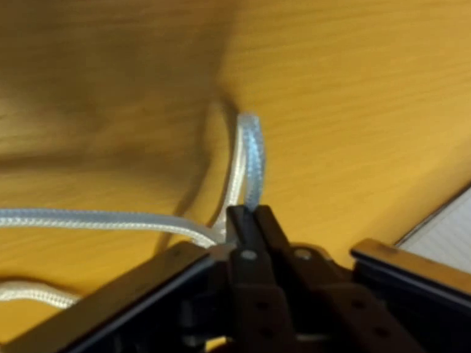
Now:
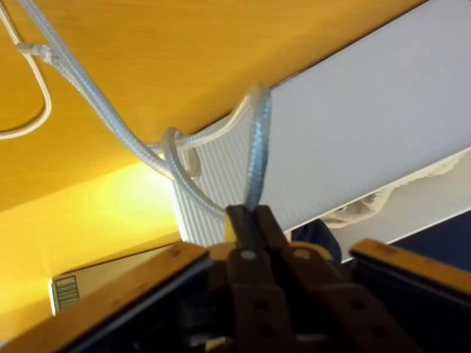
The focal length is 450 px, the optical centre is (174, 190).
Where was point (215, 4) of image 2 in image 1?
[286, 180]
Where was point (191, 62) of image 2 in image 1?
hidden
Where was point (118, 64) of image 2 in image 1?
hidden
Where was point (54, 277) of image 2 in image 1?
out of view
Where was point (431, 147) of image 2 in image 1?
out of view
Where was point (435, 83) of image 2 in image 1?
out of view
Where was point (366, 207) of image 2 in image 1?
out of view
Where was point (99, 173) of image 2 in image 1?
out of view
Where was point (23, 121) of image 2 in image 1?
out of view
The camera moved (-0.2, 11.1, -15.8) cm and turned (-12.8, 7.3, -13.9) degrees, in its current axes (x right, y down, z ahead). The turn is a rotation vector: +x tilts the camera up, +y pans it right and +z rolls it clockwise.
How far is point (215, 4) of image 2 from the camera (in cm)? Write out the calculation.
Same point in image 1: (286, 180)
Lens distortion: small
Without the rotation = (286, 180) rotated by (12.8, -7.3, 13.9) degrees = (240, 100)
Parallax in y = 100 - 4 = 96 px
Pixels from centre = 100 - 190 = -90 px
Depth = (focal length * move down - pixels from centre * move ahead) / parallax = (450 * 11.1 - (-90) * (-15.8)) / 96 = (4995 - 1422) / 96 = 3573 / 96 = 37.2 cm
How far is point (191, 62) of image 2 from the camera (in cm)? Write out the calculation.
Same point in image 1: hidden, so can't triangulate
Depth ~ 42.1 cm
